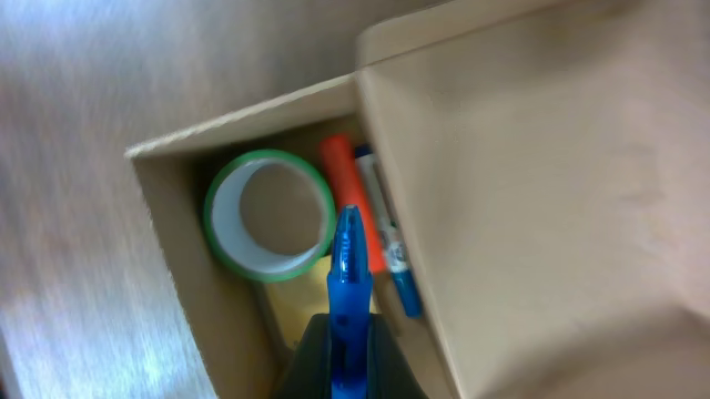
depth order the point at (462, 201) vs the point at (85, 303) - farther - The point at (85, 303)
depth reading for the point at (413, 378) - 62 millimeters
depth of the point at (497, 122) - 182 millimeters
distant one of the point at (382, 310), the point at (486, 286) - The point at (382, 310)
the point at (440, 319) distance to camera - 189 millimeters
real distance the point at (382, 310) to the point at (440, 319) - 109 millimeters
